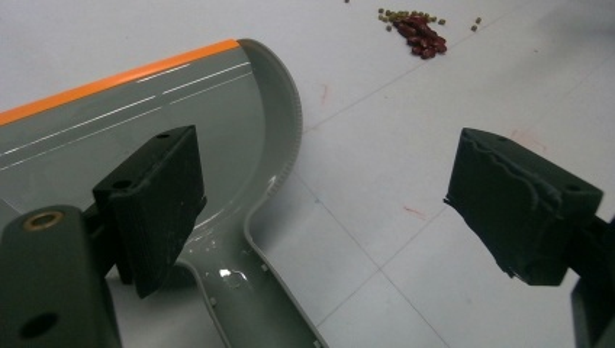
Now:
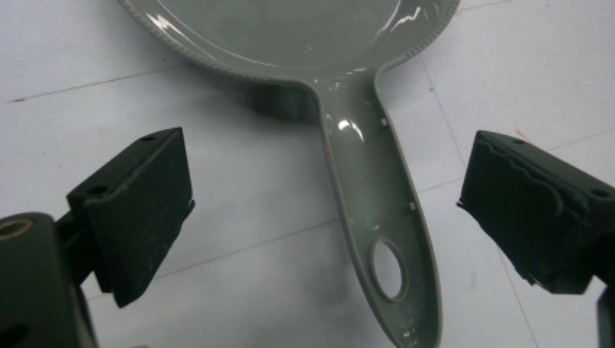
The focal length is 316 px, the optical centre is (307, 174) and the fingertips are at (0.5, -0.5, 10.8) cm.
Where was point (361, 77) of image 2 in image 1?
[233, 229]
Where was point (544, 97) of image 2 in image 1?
[414, 170]
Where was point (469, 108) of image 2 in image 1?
[355, 204]
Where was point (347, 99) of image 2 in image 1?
[226, 252]
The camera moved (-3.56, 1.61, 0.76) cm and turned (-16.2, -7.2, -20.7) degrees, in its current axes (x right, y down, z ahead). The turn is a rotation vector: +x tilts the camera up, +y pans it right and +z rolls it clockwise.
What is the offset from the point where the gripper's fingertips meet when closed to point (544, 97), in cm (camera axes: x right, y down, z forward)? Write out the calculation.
Same point in image 1: (414, 170)
Lens distortion: small
Corrected for the turn = (414, 170) rotated by (16.2, 7.2, 20.7) degrees = (474, 127)
Disparity in x = 474 - 544 = -70 px
Pixels from centre = 474 - 307 = 167 px
Depth = (focal length * move right - pixels from centre * move ahead) / disparity = (316 * (-3.56) - 167 * 0.76) / (-70) = (-1124.96 - 126.92) / (-70) = -1251.88 / (-70) = 17.9 cm
Right of the camera ≈ 13.6 cm
Down from the camera ≈ -4.4 cm
Offset = (right, down, depth) - fingertips = (13.6, -4.4, 17.9) - (0.5, -0.5, 10.8) = (13.1, -3.9, 7.1) cm
If I closed now, would that point be between the fingertips? no
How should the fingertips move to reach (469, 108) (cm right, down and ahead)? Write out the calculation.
Same point in image 1: (355, 204)
Lens distortion: small
Corrected for the turn = (355, 204) rotated by (16.2, 7.2, 20.7) degrees = (398, 138)
Disparity in x = 398 - 469 = -71 px
Pixels from centre = 398 - 307 = 91 px
Depth = (focal length * move right - pixels from centre * move ahead) / disparity = (316 * (-3.56) - 91 * 0.76) / (-71) = (-1124.96 - 69.16) / (-71) = -1194.12 / (-71) = 16.8 cm
Right of the camera = (x - centre x) * depth / focal length = (469 - 307) * 16.8 / 316 = 8.6 cm
Down from the camera = (y - centre y) * depth / focal length = (108 - 174) * 16.8 / 316 = -3.5 cm
Offset = (right, down, depth) - fingertips = (8.6, -3.5, 16.8) - (0.5, -0.5, 10.8) = (8.1, -3.0, 6.0) cm
If I closed now, would that point be between the fingertips? no
